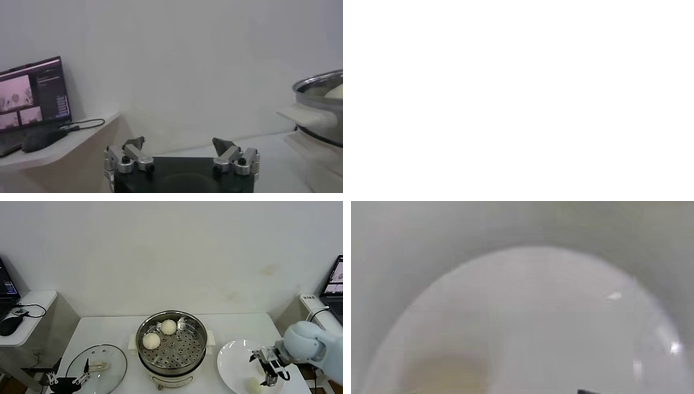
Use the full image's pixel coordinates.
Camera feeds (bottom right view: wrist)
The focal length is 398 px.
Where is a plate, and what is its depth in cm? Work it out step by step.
Location: (577, 324)
Edges: (386, 339), (679, 347)
Span in the image = sqrt((679 - 386)^2 + (347 - 339)^2) = 293 px
Actual span: about 27.1 cm
Depth = focal length * actual span / span in the image = 398 * 27.1 / 293 = 36.8 cm
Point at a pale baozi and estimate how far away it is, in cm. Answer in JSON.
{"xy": [446, 388], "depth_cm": 35.2}
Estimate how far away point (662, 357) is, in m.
0.379
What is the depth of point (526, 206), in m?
0.369
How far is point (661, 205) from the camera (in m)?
0.395
